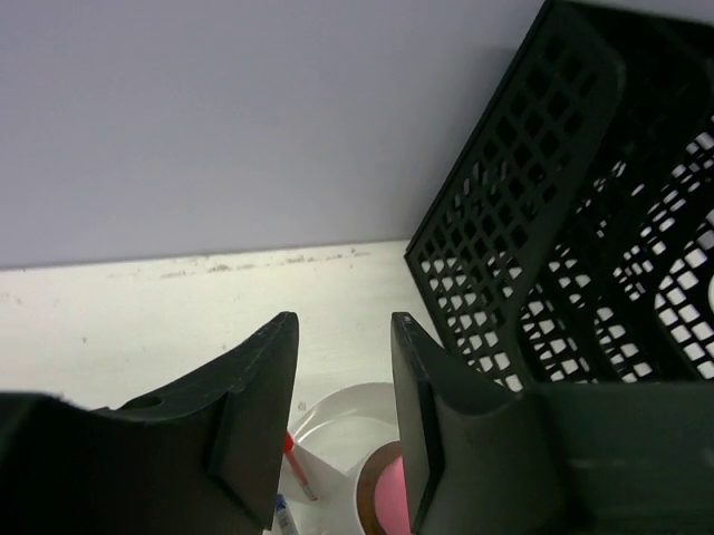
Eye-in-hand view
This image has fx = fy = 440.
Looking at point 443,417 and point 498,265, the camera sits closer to point 443,417.
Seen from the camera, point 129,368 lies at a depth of 13 inches.
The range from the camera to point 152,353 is 14 inches.
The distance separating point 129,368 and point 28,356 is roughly 3 inches.
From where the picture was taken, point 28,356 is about 13 inches away.
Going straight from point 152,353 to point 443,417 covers 13 inches.
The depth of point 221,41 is 10 inches.
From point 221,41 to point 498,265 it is 10 inches.
